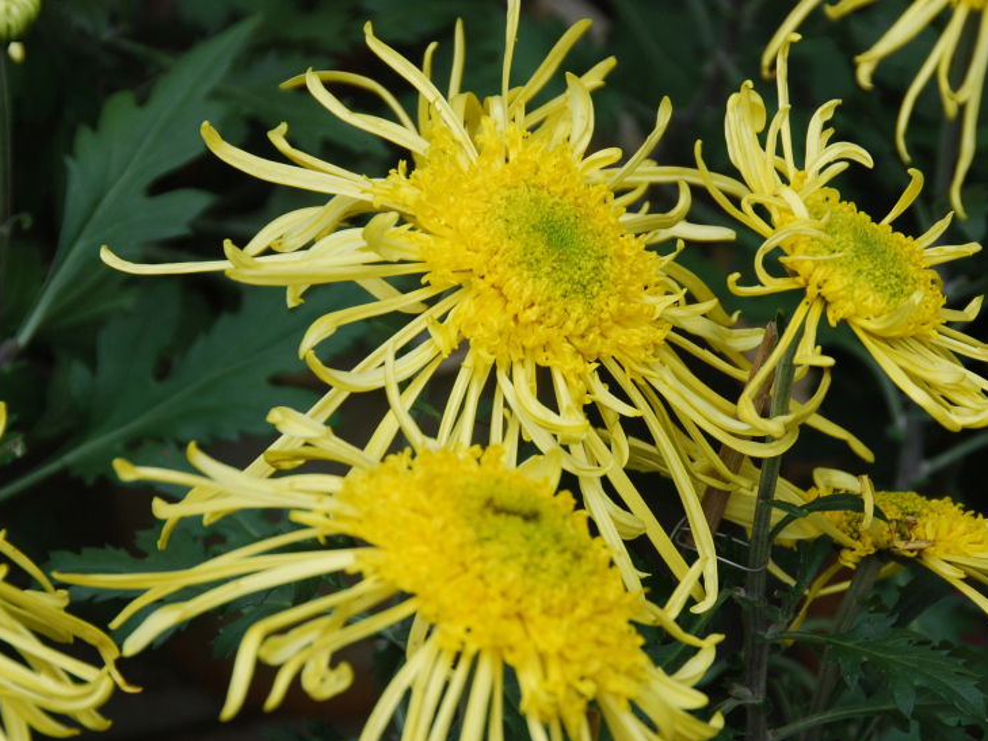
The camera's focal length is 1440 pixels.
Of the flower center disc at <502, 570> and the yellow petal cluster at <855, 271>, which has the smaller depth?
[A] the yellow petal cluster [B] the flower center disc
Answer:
[B]
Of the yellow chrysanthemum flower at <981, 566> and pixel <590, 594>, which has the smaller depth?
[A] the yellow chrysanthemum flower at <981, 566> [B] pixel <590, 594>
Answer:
[B]
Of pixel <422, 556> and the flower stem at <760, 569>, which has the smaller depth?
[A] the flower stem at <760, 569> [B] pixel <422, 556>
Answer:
[B]
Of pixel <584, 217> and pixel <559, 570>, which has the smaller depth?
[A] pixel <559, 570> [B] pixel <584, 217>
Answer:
[A]
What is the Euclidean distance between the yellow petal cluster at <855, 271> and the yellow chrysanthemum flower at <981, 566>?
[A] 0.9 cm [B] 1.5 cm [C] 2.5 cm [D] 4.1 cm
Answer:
[D]
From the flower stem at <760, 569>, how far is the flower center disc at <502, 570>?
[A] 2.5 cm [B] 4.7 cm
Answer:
[B]
